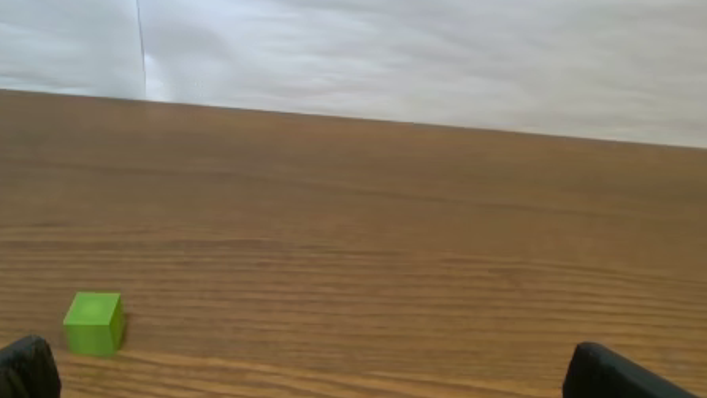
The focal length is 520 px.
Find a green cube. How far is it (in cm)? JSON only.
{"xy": [94, 321], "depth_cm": 30.1}
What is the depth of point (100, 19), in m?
0.593
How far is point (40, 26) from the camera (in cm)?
60.1
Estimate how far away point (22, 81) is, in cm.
64.1
